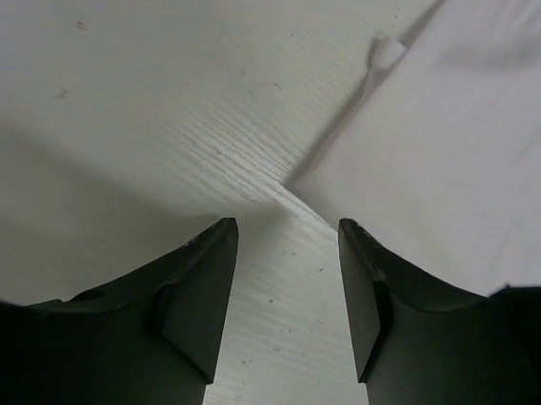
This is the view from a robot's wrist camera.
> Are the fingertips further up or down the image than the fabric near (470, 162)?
down
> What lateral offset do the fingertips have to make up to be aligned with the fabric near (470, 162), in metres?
0.111 to the right
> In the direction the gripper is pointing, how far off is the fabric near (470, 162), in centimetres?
7.4
